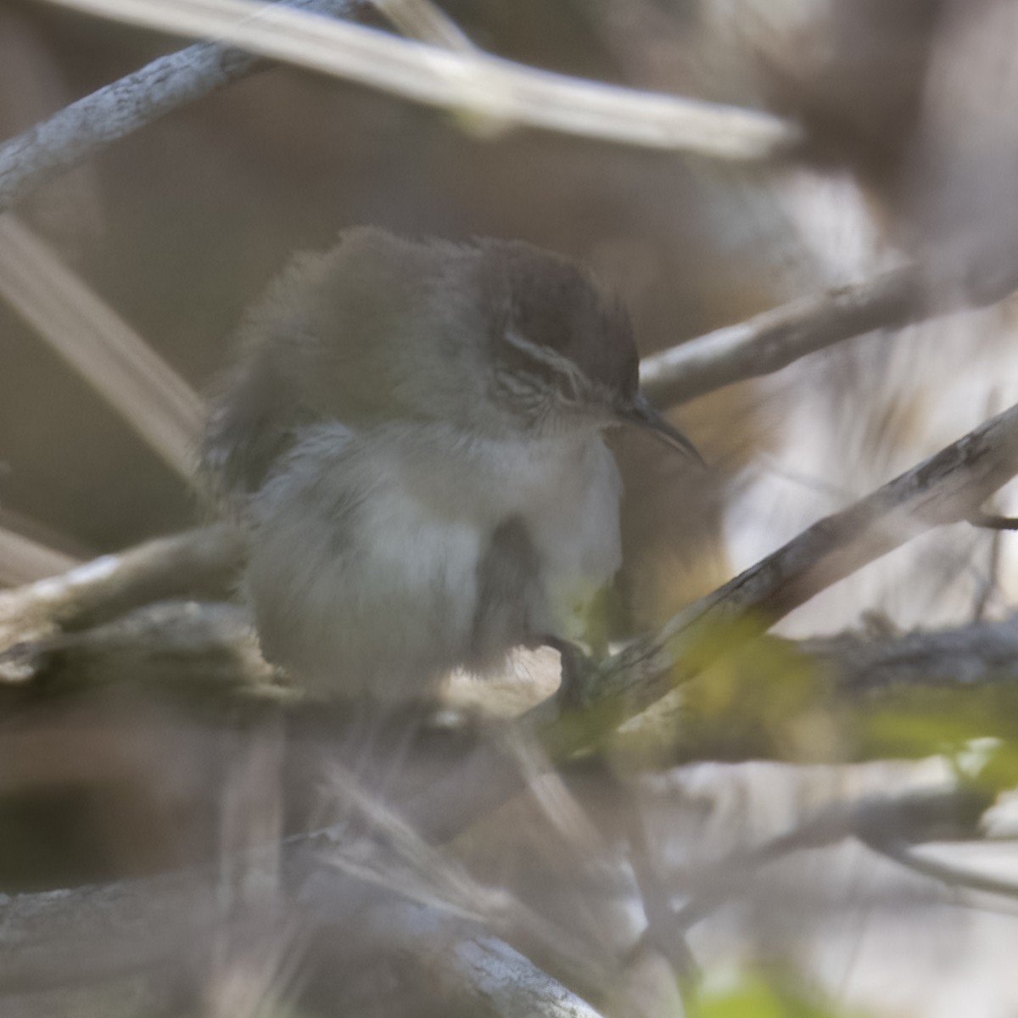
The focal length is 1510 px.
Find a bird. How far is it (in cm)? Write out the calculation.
Position in the image: (424, 458)
Edges: (339, 694), (502, 243)
Apparent size = √((502 - 339)² + (694 - 243)²) = 480 px
Physical size ≈ 6.8 cm
Distance = focal length × physical size / apparent size = 1510 × 6.8 / 480 = 21.4 cm
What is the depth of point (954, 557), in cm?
19.4
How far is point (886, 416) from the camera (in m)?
0.194
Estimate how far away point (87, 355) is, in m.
0.252
